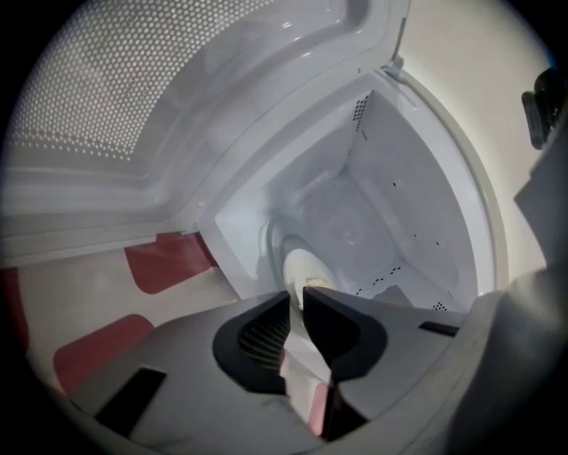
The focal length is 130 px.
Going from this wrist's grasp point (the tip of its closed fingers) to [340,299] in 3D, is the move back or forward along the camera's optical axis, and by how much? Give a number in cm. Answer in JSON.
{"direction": "back", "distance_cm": 3.3}

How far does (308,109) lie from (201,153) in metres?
0.074

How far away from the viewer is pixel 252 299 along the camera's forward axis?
0.274ft

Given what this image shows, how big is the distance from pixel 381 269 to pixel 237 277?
34.8 cm

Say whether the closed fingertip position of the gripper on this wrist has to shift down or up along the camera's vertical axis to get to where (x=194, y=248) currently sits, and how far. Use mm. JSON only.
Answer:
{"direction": "up", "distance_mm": 28}

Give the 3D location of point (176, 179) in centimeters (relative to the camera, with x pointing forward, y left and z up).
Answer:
(6.4, 7.0, 2.7)

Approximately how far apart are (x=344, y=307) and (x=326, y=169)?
256mm

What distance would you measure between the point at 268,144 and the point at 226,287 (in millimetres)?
139

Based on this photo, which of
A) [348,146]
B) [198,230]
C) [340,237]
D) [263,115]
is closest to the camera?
[263,115]

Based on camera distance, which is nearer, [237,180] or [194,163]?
[194,163]

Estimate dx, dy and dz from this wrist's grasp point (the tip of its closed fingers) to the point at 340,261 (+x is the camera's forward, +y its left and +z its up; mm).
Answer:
(220, -118, -45)

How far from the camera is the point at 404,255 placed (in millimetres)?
264

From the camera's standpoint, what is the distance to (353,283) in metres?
0.324

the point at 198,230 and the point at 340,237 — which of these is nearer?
the point at 198,230

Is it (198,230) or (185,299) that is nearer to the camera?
(185,299)

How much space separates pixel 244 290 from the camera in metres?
0.111

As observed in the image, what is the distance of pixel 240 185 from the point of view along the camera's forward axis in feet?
0.345

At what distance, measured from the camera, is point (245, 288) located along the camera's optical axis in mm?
110

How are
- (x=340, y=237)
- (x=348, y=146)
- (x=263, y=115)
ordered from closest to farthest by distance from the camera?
1. (x=263, y=115)
2. (x=348, y=146)
3. (x=340, y=237)

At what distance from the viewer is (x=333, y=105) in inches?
3.06

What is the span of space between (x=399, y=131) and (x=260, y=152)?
4.61 inches

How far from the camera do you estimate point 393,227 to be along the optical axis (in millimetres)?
261

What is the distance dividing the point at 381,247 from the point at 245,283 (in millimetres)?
327

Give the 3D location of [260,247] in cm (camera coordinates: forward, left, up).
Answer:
(14.4, 3.4, -2.6)

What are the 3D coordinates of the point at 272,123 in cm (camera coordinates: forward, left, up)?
(7.3, 1.2, 6.3)

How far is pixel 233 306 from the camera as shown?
73 mm

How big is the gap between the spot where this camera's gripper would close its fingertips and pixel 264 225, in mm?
97
